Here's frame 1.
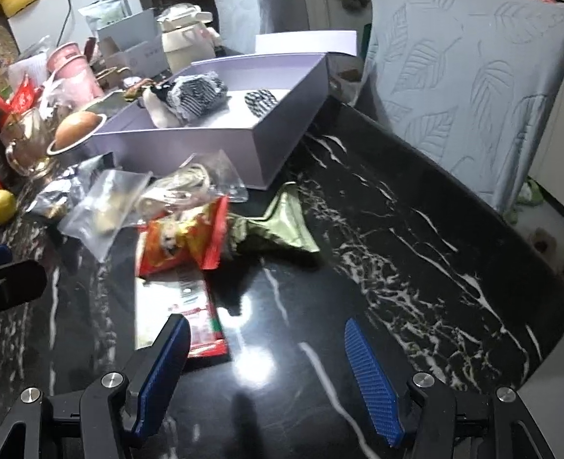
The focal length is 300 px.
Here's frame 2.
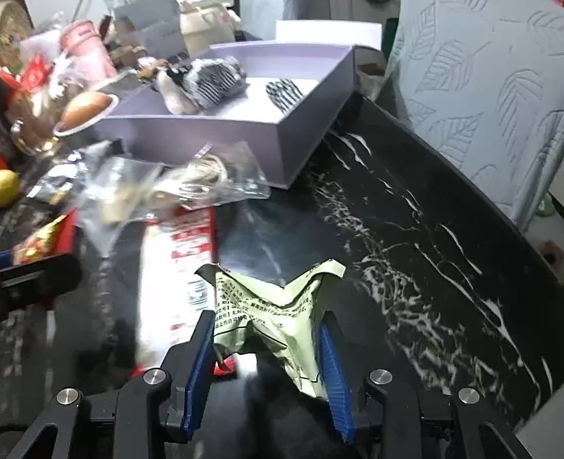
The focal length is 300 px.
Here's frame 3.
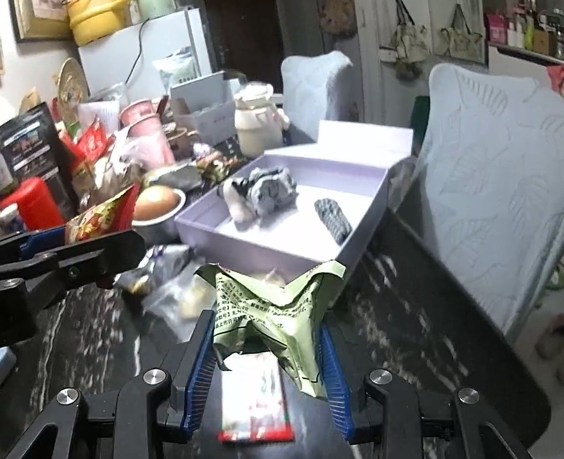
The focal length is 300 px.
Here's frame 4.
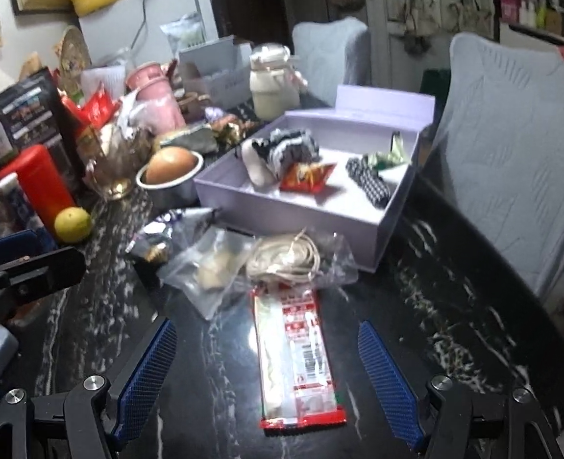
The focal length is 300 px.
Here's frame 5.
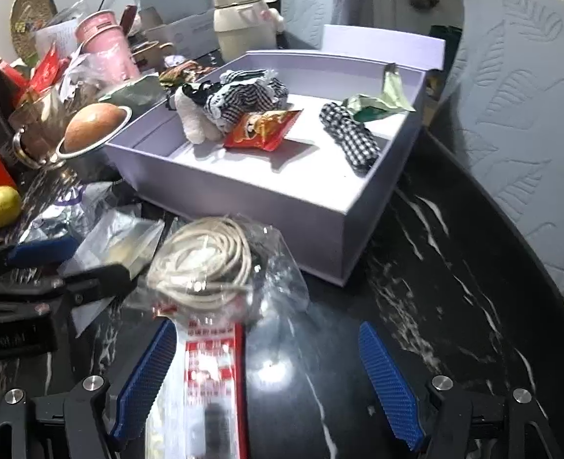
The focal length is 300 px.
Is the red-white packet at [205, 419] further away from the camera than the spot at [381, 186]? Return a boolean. false
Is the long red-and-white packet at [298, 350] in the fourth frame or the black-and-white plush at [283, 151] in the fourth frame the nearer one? the long red-and-white packet
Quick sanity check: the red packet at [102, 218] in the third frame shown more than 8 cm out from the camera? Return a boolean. true
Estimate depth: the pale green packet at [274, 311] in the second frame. about 11.1 cm
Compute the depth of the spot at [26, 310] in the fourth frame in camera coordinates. about 27.3 cm
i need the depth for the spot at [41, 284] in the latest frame about 10.9 cm
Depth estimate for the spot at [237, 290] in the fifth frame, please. about 14.9 cm
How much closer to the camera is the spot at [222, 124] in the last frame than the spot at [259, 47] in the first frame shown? 31.6 cm
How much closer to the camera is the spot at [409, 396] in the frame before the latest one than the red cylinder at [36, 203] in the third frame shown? 29.8 cm
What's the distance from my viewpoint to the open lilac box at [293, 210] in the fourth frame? about 28.9 cm
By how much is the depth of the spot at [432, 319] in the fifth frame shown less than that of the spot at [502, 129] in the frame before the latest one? 29.0 cm
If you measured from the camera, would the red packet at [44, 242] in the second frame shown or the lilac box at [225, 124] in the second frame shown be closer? the red packet
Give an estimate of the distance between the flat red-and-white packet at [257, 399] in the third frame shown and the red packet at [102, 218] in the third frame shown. about 18.6 cm
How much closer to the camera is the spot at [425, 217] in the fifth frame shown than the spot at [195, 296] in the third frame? 10.3 cm
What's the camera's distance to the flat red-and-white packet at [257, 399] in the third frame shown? about 22.1 cm
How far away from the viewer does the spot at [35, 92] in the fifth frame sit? about 32.4 cm
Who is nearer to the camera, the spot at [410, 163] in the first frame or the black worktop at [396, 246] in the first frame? the black worktop at [396, 246] in the first frame
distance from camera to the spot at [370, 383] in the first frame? about 8.2 cm
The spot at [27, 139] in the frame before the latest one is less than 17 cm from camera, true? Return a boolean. false
